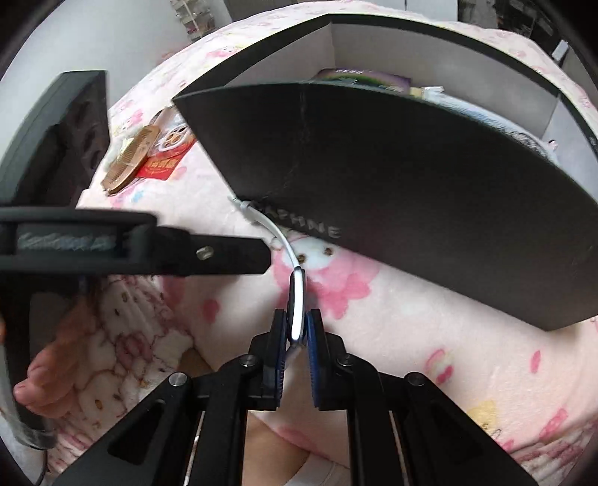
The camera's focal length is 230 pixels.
The spot at pixel x=188, y=83 has a depth from the camera of 32.3 cm.
The camera is separated from the spot at pixel x=180, y=103 by 8.4 cm.
Looking through the camera, the spot at pixel x=172, y=314 is about 15.3 cm away.
The real-world distance between the spot at pixel x=397, y=307 and the spot at pixel x=188, y=83 is approximately 50.0 cm.
From the viewpoint of this photo, the spot at pixel x=397, y=307 is 12.4 cm away.
The depth of the spot at pixel x=295, y=120 is 7.3 cm.
